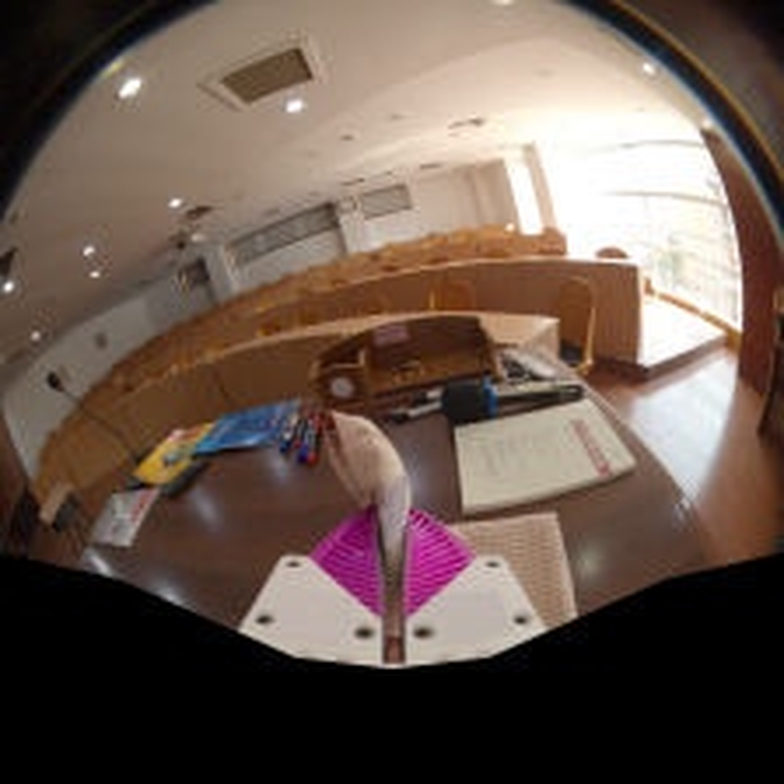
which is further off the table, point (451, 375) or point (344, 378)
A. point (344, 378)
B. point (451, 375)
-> A.
